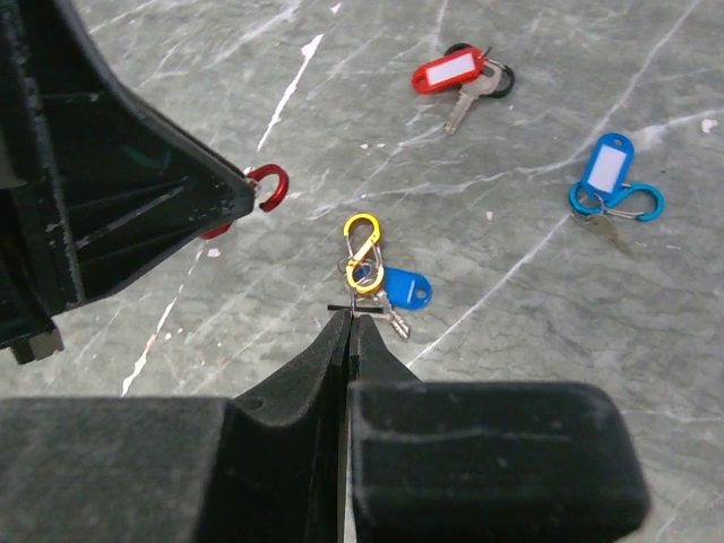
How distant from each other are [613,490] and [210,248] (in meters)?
0.288

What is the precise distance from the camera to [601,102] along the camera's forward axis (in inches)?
10.93

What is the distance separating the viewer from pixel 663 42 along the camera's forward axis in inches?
11.07

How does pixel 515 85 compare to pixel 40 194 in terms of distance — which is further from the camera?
pixel 515 85

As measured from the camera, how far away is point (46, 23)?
0.298 ft

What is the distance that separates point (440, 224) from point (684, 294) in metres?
0.141

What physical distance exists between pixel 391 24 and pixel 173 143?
0.238m

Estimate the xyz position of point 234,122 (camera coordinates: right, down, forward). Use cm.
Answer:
(-9.6, -10.3, 31.5)

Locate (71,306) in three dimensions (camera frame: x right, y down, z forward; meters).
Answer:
(-0.085, 0.011, 0.126)

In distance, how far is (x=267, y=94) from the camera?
31.6 cm

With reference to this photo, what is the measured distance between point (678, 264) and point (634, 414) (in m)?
0.088

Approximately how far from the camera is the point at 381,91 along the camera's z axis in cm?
30.3

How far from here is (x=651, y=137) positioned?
0.877 ft

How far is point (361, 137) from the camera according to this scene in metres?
0.296

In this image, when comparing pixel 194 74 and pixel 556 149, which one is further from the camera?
pixel 194 74

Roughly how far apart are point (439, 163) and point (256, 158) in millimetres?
124

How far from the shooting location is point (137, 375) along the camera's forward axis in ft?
0.917

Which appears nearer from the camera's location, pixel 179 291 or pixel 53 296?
pixel 53 296

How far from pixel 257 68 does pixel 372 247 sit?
0.166 metres

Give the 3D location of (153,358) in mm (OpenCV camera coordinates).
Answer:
(-138, 57, 281)

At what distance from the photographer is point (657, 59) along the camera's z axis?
279 millimetres

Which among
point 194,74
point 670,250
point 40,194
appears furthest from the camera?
point 194,74

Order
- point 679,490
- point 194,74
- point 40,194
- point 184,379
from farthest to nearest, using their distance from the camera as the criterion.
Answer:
point 194,74 > point 184,379 > point 679,490 > point 40,194
